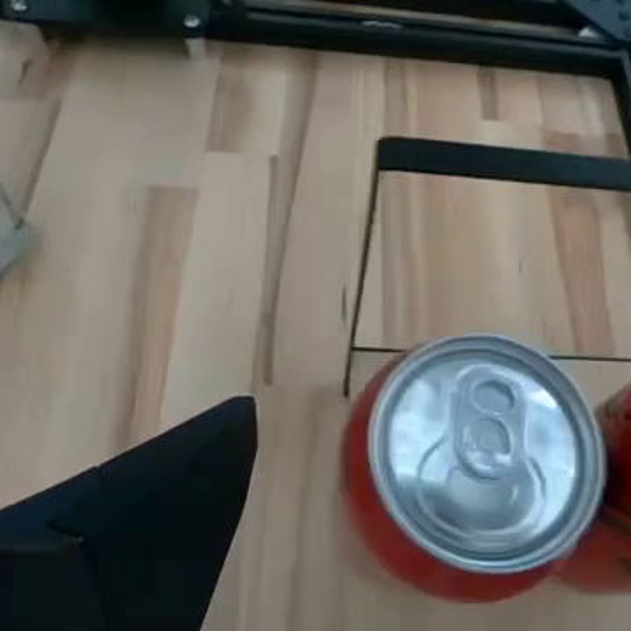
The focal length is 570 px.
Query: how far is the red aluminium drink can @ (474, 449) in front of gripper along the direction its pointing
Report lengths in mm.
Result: 13 mm
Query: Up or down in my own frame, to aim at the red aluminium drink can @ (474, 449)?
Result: down
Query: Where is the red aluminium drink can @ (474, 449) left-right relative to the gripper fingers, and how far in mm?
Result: 5 mm right
